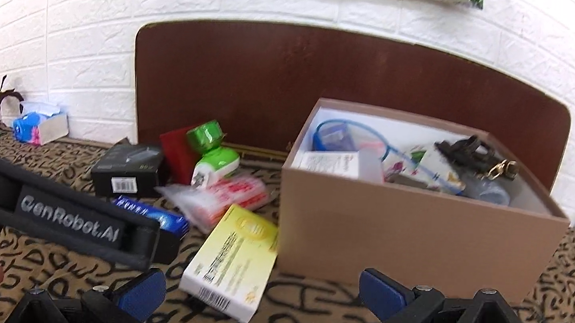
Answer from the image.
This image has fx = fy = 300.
Query: Can the camera see the brown cardboard box right now? Write 1 for yes and 0 for no.
Result: 1
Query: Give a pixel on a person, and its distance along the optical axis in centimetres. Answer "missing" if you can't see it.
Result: missing
Query: At which pixel can you see a red box, and how far away, in centimetres? Answer "missing" if you can't see it.
Result: (x=178, y=151), 39.8cm
Query: Give the pixel coordinates of a tissue pack. Answer "missing" if you can't see it.
Result: (x=40, y=125)
Query: Depth to the black box, please. Answer "missing" if you can't see it.
Result: Roughly 36.9cm
